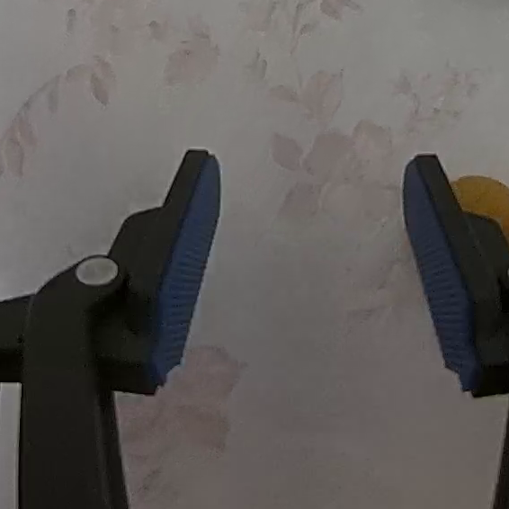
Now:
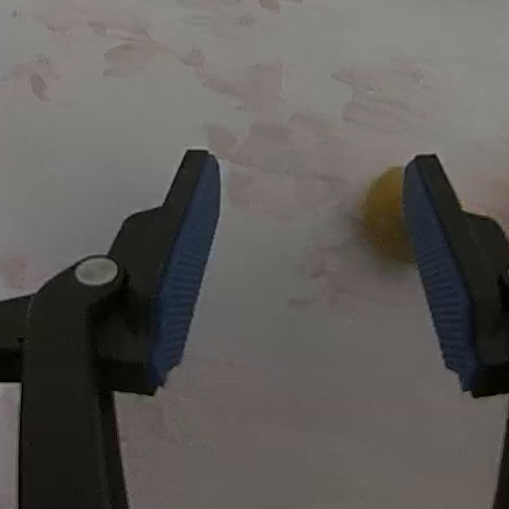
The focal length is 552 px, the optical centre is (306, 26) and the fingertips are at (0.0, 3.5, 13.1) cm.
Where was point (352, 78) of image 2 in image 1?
[412, 89]
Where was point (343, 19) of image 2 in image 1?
[402, 28]
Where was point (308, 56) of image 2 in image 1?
[369, 65]
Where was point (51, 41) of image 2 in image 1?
[109, 43]
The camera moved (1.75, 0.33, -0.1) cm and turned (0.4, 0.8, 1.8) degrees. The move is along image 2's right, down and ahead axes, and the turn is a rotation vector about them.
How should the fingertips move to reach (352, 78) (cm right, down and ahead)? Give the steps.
Match in image 1: (412, 89)
Lens distortion: small
With the camera's turn undone = (412, 89) rotated by (-0.4, -0.8, -1.8) degrees = (406, 90)
Disparity in x = 406 - 352 = 54 px
Pixels from centre = 406 - 306 = 100 px
Depth = (focal length * move right - pixels from centre * move ahead) / disparity = (552 * 1.75 - 100 * (-0.1)) / 54 = (966 - (-10)) / 54 = 976 / 54 = 18.1 cm
Right of the camera = (x - centre x) * depth / focal length = (352 - 306) * 18.1 / 552 = 1.5 cm
Down from the camera = (y - centre y) * depth / focal length = (78 - 26) * 18.1 / 552 = 1.7 cm
From the fingertips = (right, down, depth) - fingertips = (1.5, 1.7, 18.1) - (0.0, 3.5, 13.1) = (1.5, -1.8, 5.0) cm
Would the fingertips close on that exact spot? no
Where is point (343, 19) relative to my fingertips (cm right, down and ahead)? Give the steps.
Match in image 1: (402, 28)
Lens distortion: small
With the camera's turn undone = (402, 28) rotated by (-0.4, -0.8, -1.8) degrees = (394, 29)
Disparity in x = 394 - 343 = 51 px
Pixels from centre = 394 - 306 = 88 px
Depth = (focal length * move right - pixels from centre * move ahead) / disparity = (552 * 1.75 - 88 * (-0.1)) / 51 = (966 - (-8.8)) / 51 = 974.8 / 51 = 19.1 cm
Right of the camera = (x - centre x) * depth / focal length = (343 - 306) * 19.1 / 552 = 1.3 cm
Down from the camera = (y - centre y) * depth / focal length = (19 - 26) * 19.1 / 552 = -0.2 cm
From the fingertips = (right, down, depth) - fingertips = (1.3, -0.2, 19.1) - (0.0, 3.5, 13.1) = (1.3, -3.7, 6.0) cm
Would the fingertips close on that exact spot? no
